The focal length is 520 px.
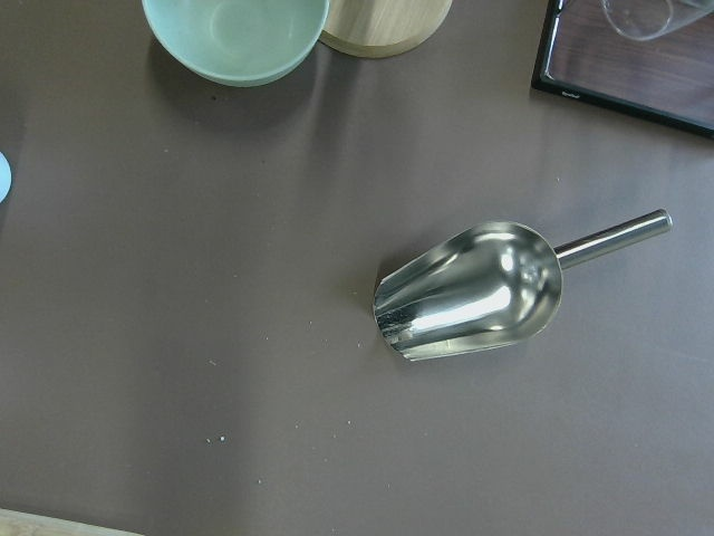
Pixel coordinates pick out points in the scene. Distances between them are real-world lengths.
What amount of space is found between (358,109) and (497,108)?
0.121 meters

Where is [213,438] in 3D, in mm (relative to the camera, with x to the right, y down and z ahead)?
(-115, 137, 411)

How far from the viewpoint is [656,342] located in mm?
454

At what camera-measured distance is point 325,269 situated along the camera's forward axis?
427mm

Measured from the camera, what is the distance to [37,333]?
40.1 centimetres

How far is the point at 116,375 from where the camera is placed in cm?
40.6

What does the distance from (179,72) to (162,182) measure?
9.2cm

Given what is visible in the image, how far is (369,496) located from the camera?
16.61 inches

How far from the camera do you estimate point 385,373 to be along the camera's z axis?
1.404 feet

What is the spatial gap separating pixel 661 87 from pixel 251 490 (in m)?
0.495

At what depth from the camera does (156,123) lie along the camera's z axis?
418 millimetres

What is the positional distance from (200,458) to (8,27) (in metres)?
0.377

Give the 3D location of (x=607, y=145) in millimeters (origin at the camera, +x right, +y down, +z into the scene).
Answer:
(221, -107, 458)

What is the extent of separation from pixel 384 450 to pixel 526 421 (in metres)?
0.124

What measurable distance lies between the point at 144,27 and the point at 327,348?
30.3 cm

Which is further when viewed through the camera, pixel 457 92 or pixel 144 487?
pixel 457 92

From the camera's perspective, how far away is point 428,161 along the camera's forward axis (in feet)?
1.445

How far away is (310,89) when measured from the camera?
0.433 meters

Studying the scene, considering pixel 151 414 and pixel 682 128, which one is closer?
pixel 151 414

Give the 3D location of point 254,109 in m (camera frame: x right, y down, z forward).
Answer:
(-0.086, -0.129, 0.427)
